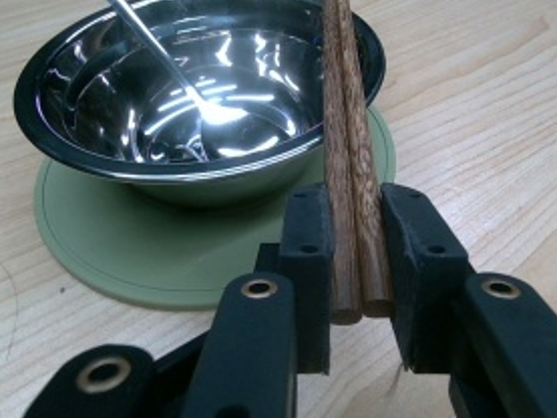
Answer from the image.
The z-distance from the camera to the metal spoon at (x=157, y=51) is 195 mm.
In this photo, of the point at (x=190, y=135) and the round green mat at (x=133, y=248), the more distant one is the point at (x=190, y=135).
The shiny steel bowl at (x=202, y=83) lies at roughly 215 mm from the camera.
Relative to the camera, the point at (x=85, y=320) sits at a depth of 157 mm.
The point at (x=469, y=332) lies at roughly 66 mm from the camera.
